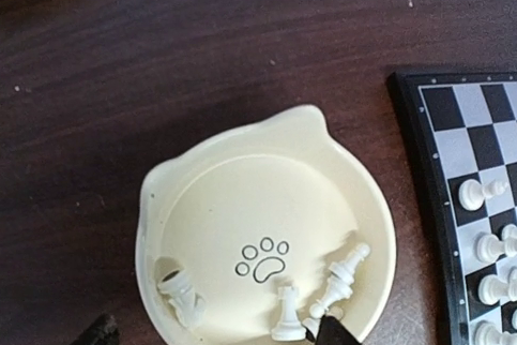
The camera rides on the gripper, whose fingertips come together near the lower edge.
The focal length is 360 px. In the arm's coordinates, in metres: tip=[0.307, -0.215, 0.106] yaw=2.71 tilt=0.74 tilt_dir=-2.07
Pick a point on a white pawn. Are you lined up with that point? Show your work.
White pawn: pixel (474, 194)
Where the gripper would land if lowered straight down: (207, 302)
Gap right in the picture: about 0.165 m
Gap up in the picture: about 0.053 m
Picture right, in the arm's axes = (cos(yaw), sin(yaw)) = (cos(2.71), sin(2.71)) = (-0.908, 0.418)
Picture up, in the arm's axes = (-sin(yaw), cos(yaw)) = (-0.418, -0.908)
Move = gap right * picture right + gap up * picture up = 0.165 * (-0.908, 0.418) + 0.053 * (-0.418, -0.908) = (-0.172, 0.021) m
Target = tip + move = (0.307, -0.215) + (-0.172, 0.021) = (0.135, -0.194) m
Length of the move = sqrt((-0.172)^2 + 0.021^2) = 0.173 m
Lined up (within 0.02 m)? 0.173 >= 0.02, so no
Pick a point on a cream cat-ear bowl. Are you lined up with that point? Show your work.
Cream cat-ear bowl: pixel (248, 215)
Where the gripper would land if lowered straight down: (207, 302)
Gap right in the picture: about 0.021 m
Gap up in the picture: about 0.046 m
Picture right, in the arm's axes = (cos(yaw), sin(yaw)) = (cos(2.71), sin(2.71)) = (-0.908, 0.418)
Picture up, in the arm's axes = (-sin(yaw), cos(yaw)) = (-0.418, -0.908)
Move = gap right * picture right + gap up * picture up = 0.021 * (-0.908, 0.418) + 0.046 * (-0.418, -0.908) = (-0.038, -0.033) m
Target = tip + move = (0.307, -0.215) + (-0.038, -0.033) = (0.269, -0.248) m
Length of the move = sqrt((-0.038)^2 + (-0.033)^2) = 0.050 m
Lined up (within 0.02 m)? 0.050 >= 0.02, so no
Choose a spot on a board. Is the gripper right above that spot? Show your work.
Board: pixel (472, 124)
Where the gripper would land if lowered straight down: (207, 302)
Gap right in the picture: about 0.183 m
Gap up in the picture: about 0.104 m
Picture right, in the arm's axes = (cos(yaw), sin(yaw)) = (cos(2.71), sin(2.71)) = (-0.908, 0.418)
Picture up, in the arm's axes = (-sin(yaw), cos(yaw)) = (-0.418, -0.908)
Move = gap right * picture right + gap up * picture up = 0.183 * (-0.908, 0.418) + 0.104 * (-0.418, -0.908) = (-0.210, -0.018) m
Target = tip + move = (0.307, -0.215) + (-0.210, -0.018) = (0.097, -0.233) m
Length of the move = sqrt((-0.210)^2 + (-0.018)^2) = 0.211 m
Lined up (within 0.02 m)? 0.211 >= 0.02, so no
